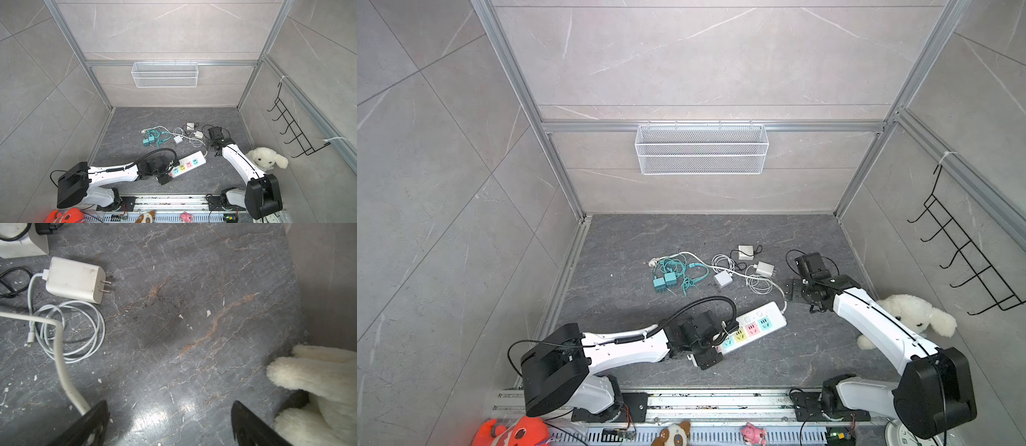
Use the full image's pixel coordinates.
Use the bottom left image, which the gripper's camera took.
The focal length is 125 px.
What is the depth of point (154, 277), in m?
0.202
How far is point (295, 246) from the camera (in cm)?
27.3
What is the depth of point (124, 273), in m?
0.196
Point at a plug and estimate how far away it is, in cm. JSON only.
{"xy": [74, 279], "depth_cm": 16.3}
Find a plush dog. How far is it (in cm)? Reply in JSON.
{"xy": [319, 377], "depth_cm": 16.5}
